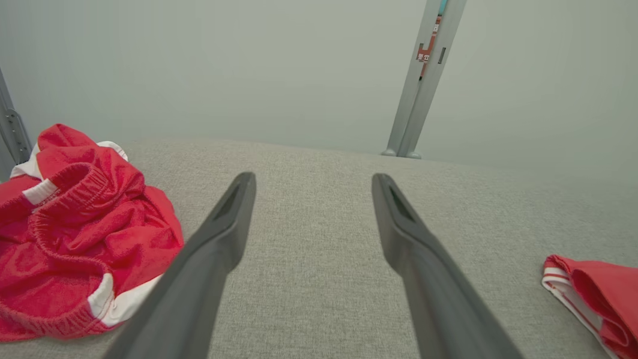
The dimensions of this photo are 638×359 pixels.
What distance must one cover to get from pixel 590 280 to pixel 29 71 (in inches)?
41.17

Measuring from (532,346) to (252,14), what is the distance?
0.67 metres

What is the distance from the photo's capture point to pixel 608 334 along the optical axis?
21.4cm

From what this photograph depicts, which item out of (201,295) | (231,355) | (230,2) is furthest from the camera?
(230,2)

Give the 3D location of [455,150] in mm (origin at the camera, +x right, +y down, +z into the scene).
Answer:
(356, -76, 776)

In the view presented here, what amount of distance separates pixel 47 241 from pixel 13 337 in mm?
63

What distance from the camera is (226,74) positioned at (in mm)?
654

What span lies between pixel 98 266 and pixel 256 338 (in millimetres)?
119

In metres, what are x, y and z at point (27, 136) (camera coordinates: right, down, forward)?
(-0.784, -0.114, 0.723)

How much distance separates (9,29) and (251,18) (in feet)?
1.83

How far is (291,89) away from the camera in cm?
67.6

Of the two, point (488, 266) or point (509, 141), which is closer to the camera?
point (488, 266)

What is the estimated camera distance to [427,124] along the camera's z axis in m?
0.74

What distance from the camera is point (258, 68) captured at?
0.65 meters

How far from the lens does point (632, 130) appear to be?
2.458ft

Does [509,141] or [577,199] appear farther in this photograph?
[509,141]

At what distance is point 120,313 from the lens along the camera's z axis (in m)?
0.18

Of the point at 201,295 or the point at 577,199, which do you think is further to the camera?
the point at 577,199

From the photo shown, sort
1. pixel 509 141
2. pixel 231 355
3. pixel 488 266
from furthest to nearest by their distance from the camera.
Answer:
pixel 509 141 → pixel 488 266 → pixel 231 355

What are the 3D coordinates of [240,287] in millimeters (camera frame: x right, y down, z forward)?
(-58, 81, 221)

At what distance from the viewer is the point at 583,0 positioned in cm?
58.8

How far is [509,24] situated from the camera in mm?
612

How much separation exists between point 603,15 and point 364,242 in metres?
0.77
